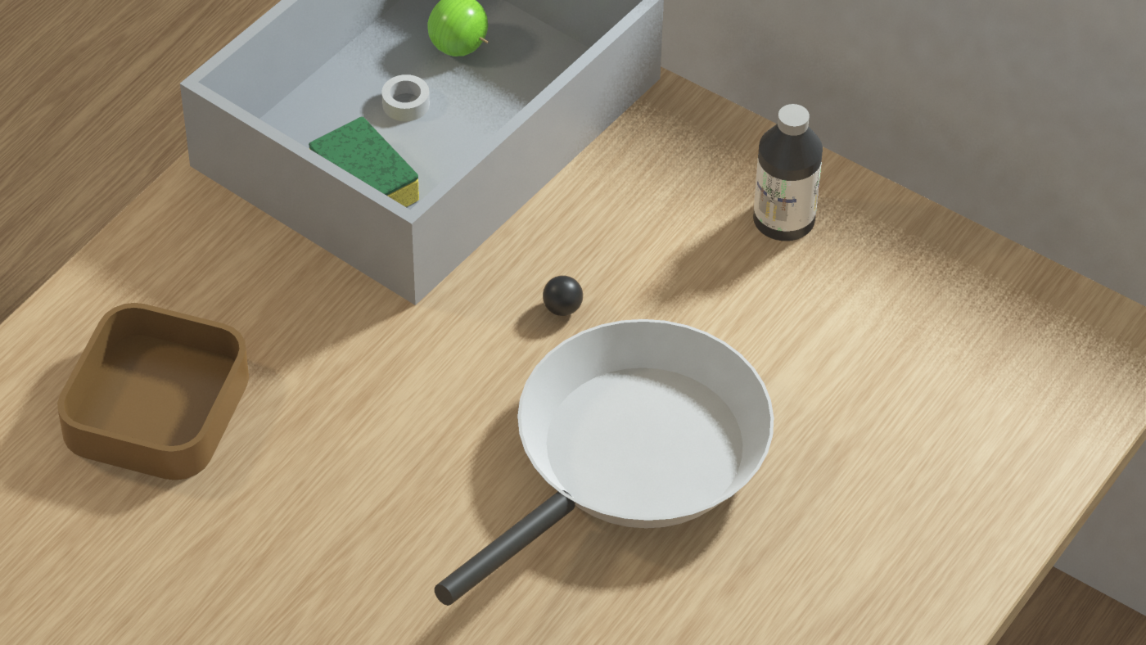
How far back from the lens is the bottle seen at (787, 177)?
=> 302 cm
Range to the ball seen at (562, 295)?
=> 300 cm
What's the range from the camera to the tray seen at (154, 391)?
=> 296 cm
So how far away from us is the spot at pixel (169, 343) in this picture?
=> 300 cm
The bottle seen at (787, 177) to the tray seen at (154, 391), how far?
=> 65 cm
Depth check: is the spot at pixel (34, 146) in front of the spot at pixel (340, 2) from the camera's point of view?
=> no
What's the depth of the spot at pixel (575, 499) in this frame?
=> 283 cm
